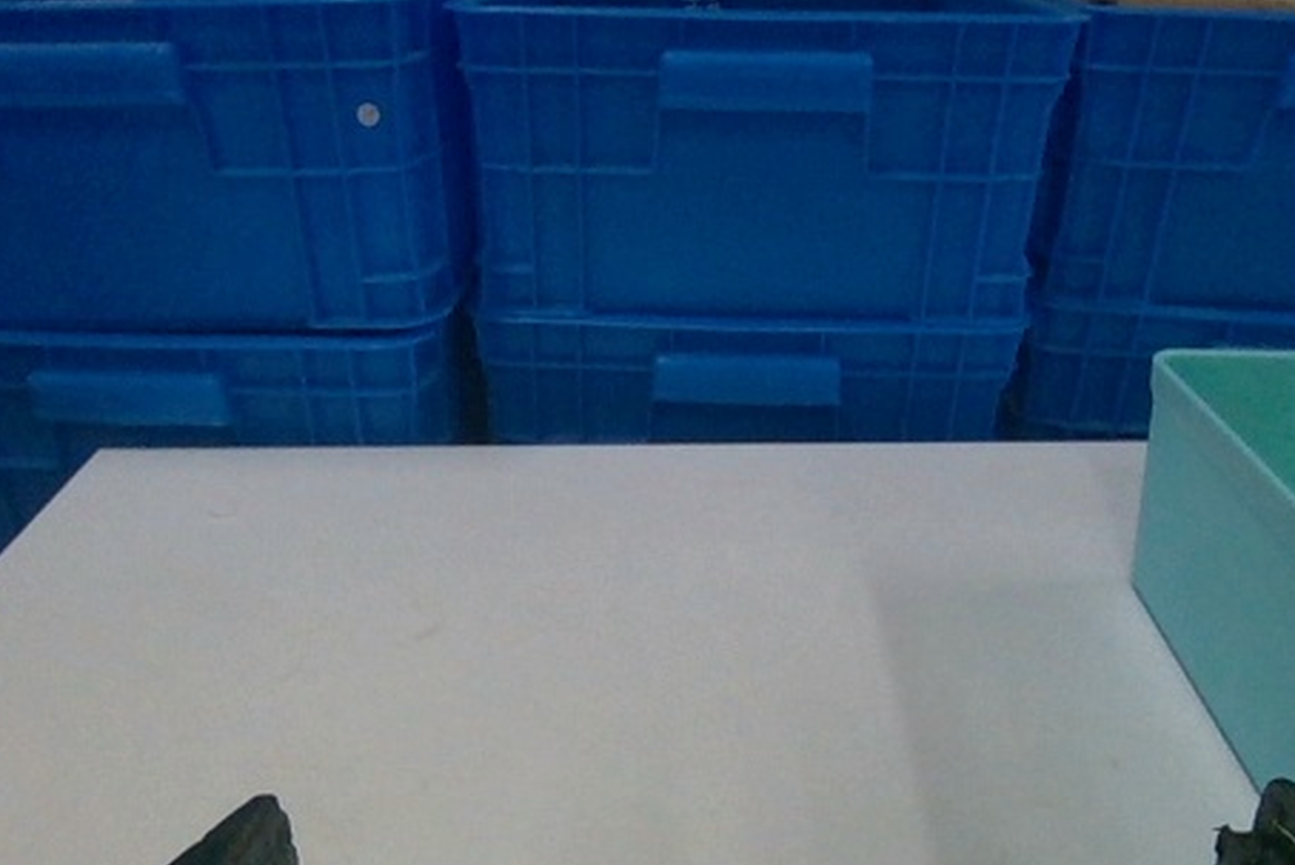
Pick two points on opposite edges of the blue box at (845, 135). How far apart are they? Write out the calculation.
Real span ≈ 29.2 cm
Edge pixels: (477, 135), (1045, 135)
Span in pixels = 1045 - 477 = 568 px
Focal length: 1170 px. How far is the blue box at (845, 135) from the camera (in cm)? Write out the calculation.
Distance from the camera = focal length · real span / span in pixels = 1170 · 29.2 / 568 = 60.1 cm
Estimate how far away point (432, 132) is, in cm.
58.3
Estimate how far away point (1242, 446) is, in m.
0.388
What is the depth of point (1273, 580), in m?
0.372
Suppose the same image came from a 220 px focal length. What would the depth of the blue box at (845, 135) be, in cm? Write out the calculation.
Distance from the camera = focal length · real span / span in pixels = 220 · 29.2 / 568 = 11.3 cm
